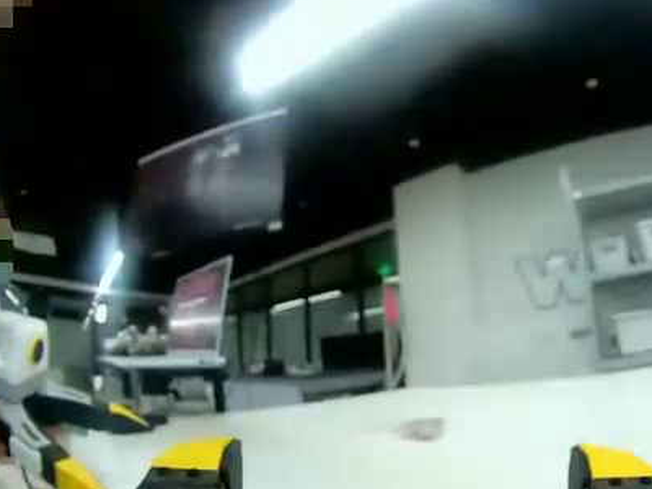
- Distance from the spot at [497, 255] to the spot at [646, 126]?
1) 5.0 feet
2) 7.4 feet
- 2
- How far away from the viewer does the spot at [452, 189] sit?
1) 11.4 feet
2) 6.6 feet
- 1
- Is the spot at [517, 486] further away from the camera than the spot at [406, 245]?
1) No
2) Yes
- 1
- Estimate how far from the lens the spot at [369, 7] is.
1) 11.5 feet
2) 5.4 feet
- 2
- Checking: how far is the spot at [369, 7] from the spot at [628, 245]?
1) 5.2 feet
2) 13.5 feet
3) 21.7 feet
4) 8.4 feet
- 4
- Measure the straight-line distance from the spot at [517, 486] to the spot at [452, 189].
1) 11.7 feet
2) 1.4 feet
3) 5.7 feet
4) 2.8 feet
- 1
